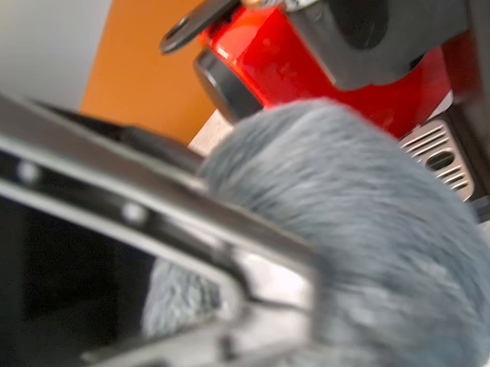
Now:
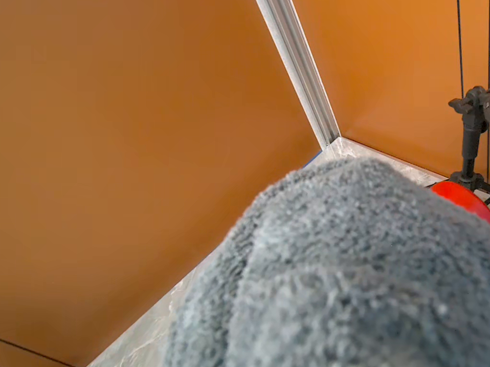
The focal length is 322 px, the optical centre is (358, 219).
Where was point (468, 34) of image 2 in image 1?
out of view
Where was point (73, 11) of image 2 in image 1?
out of view
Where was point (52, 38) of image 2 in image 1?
out of view
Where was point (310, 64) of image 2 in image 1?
out of view
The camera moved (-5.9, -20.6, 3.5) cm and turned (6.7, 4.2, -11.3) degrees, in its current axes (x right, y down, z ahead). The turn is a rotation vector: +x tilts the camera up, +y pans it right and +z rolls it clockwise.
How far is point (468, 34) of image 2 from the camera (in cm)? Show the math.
In image 1: out of view, so can't triangulate
Depth by eye ≈ 37.1 cm
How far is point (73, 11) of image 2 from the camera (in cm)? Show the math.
In image 1: out of view, so can't triangulate
Depth by eye ≈ 40.2 cm
